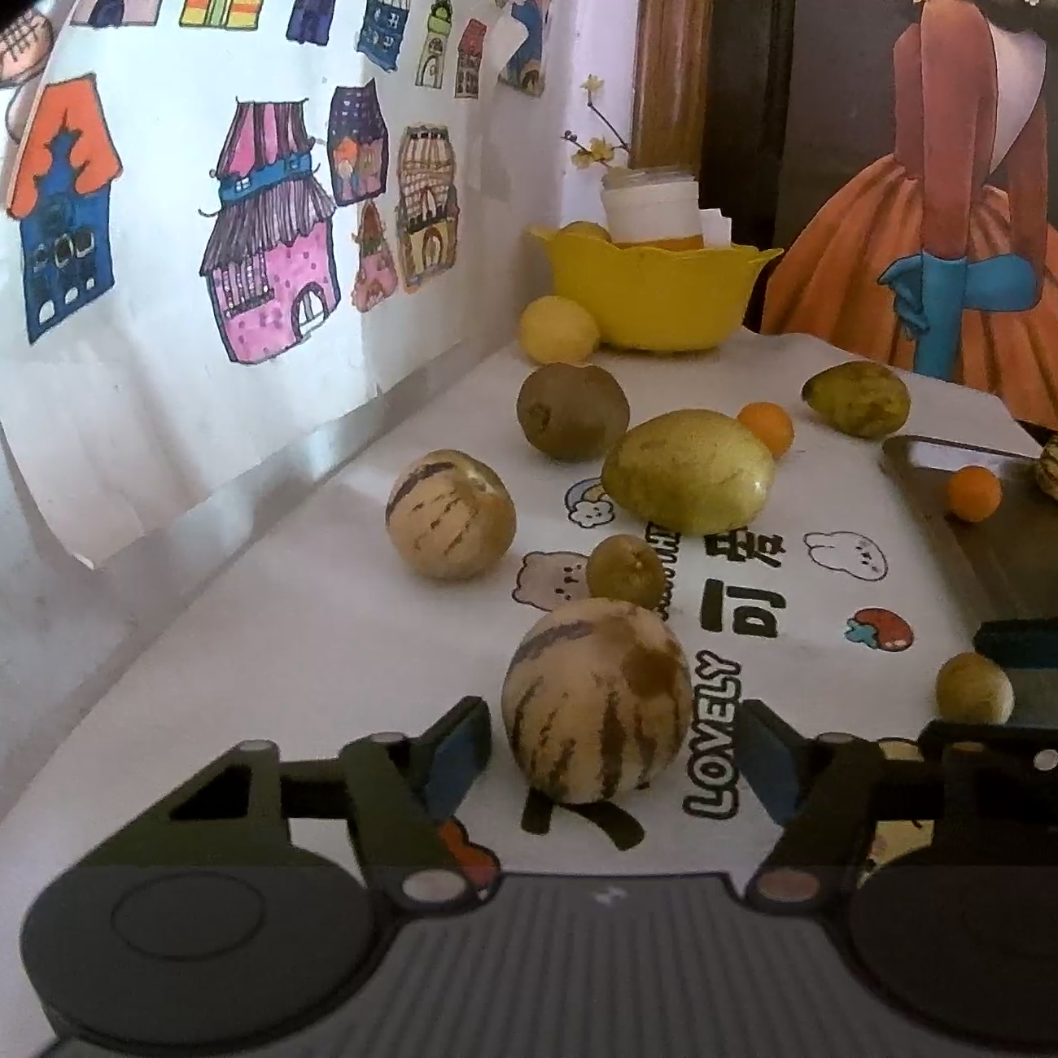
- How wide is the striped melon, so I know how far to open the claw, in cm?
- 4.6 centimetres.
- depth check: the striped melon vs the printed mat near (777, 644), which is farther
- The printed mat.
- Let me check the distance from the striped melon near (598, 697) to the printed mat. (Unit: cm)
- 10.0 centimetres.
